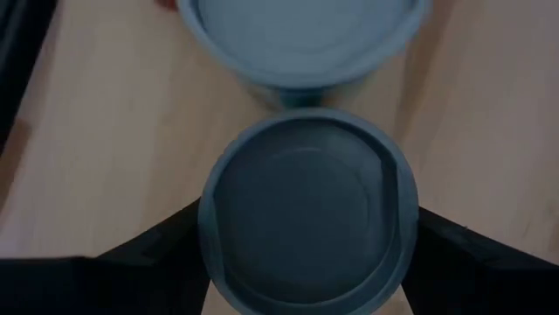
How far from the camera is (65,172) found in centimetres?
16.8

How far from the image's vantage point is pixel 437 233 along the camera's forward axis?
0.242 feet

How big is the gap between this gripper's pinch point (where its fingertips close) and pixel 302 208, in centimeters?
1.5

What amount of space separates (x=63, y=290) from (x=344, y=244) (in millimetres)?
77

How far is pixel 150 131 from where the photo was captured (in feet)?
0.533

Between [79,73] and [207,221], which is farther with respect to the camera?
[79,73]

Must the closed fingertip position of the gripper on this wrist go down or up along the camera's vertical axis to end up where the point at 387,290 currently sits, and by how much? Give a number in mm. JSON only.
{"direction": "down", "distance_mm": 21}

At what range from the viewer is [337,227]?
9.5 cm

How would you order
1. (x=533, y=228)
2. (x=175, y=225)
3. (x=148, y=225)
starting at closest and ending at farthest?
1. (x=175, y=225)
2. (x=148, y=225)
3. (x=533, y=228)

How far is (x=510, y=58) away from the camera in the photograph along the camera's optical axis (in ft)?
0.618

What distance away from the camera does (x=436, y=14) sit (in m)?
0.193

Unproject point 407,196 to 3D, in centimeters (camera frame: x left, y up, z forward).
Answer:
(-4.0, -1.1, 8.9)

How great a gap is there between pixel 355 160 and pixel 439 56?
0.147 m

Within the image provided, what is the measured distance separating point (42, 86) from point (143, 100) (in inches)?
4.39

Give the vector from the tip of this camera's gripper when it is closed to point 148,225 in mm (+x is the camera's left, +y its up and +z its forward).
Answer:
(86, -18, 52)

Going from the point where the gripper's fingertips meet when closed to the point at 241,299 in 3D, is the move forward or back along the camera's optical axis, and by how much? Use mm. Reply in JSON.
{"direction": "back", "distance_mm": 20}

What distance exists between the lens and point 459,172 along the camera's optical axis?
0.623 ft

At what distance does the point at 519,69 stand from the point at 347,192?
0.593ft

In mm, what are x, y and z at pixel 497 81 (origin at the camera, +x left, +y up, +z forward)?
(-146, 53, 189)

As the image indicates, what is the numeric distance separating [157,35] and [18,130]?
5.36 inches

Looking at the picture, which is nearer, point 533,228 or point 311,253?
point 311,253

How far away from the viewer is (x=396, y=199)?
0.304 ft

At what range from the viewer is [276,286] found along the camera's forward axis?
0.309 ft

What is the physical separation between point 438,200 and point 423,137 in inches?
1.73

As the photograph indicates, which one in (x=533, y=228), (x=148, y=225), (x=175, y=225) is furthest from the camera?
(x=533, y=228)

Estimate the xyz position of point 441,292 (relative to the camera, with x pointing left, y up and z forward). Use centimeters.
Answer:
(-4.1, -3.4, 7.2)

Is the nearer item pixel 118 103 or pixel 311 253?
pixel 311 253
